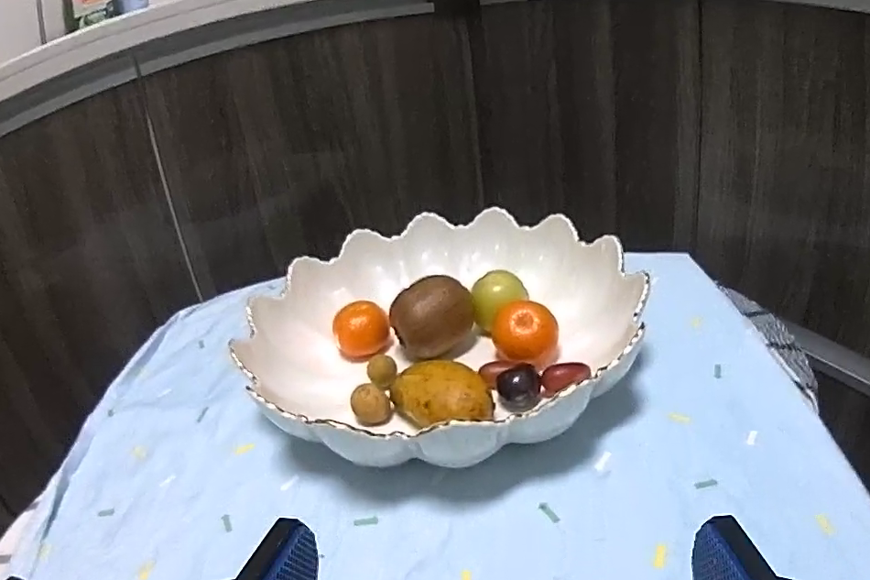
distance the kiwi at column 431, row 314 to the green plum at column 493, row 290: 5.4 centimetres
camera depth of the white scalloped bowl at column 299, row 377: 39.2 centimetres
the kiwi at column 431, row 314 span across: 6.0 centimetres
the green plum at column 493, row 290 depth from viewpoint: 42.1 centimetres
